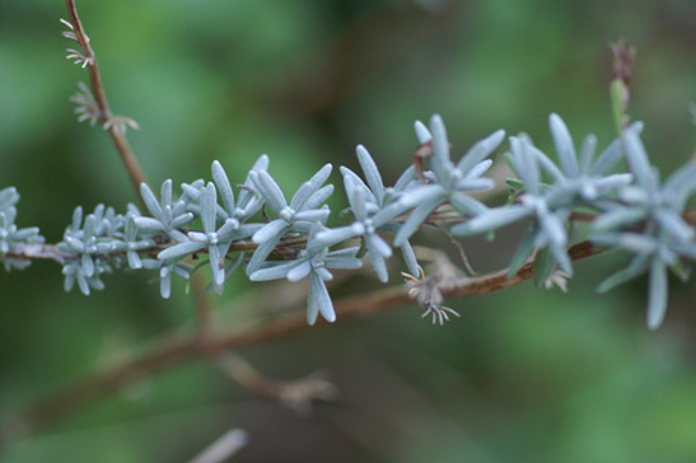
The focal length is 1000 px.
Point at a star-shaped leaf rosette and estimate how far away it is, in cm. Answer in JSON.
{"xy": [551, 195], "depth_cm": 14.8}
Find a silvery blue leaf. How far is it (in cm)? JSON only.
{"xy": [657, 294], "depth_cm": 14.3}
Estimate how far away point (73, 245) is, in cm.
18.0
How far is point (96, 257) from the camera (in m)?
0.185
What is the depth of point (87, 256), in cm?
18.2
